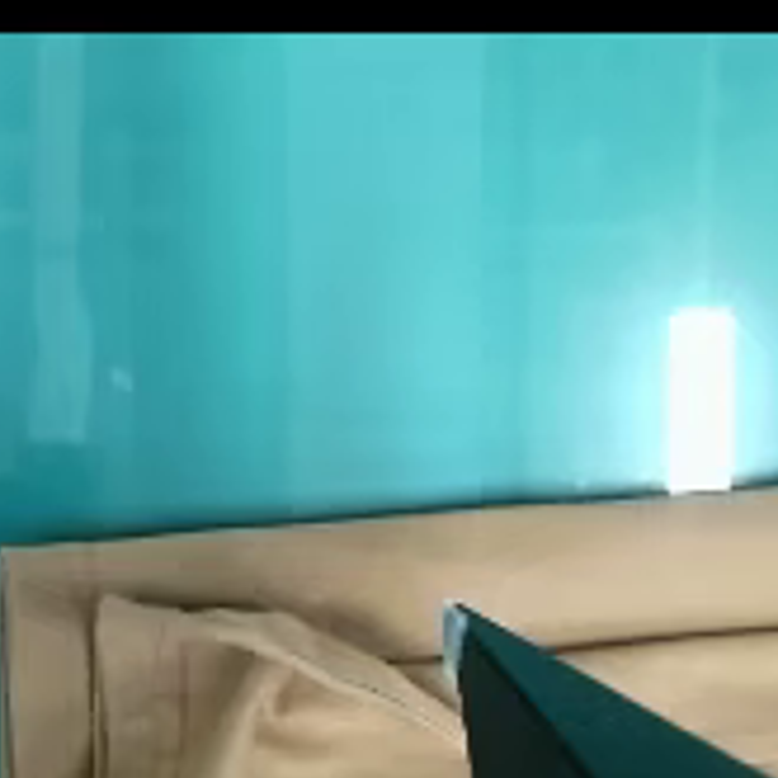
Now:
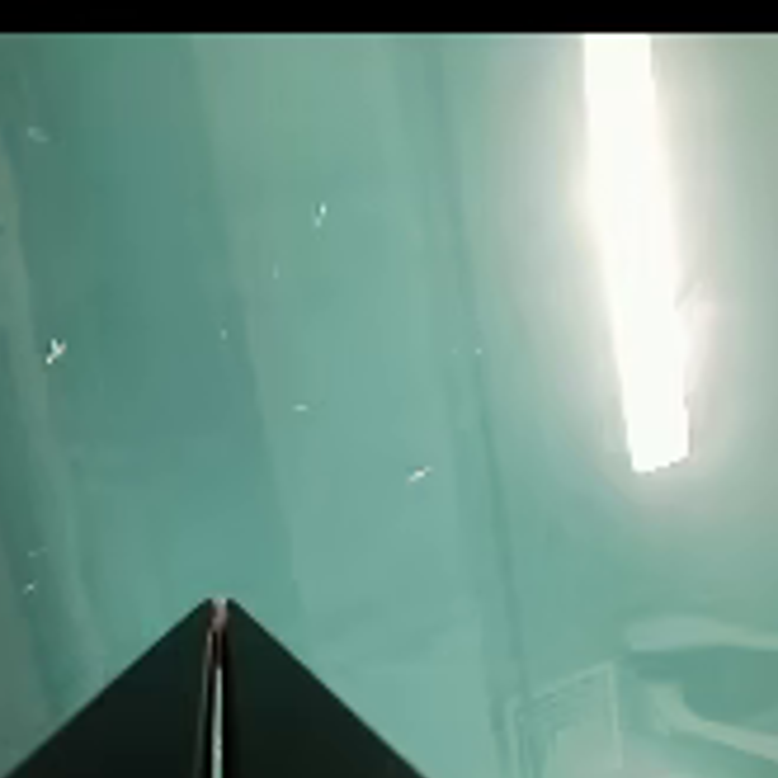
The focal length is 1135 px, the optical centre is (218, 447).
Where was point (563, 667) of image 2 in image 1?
out of view
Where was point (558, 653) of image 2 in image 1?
out of view
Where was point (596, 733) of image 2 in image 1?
out of view
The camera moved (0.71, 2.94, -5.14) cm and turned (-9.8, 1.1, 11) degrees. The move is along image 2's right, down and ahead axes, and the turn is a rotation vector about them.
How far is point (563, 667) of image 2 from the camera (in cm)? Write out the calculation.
Match in image 1: out of view, so can't triangulate
Depth by eye ≈ 42.8 cm
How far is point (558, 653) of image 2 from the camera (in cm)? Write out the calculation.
Match in image 1: out of view, so can't triangulate
Depth by eye ≈ 42.6 cm
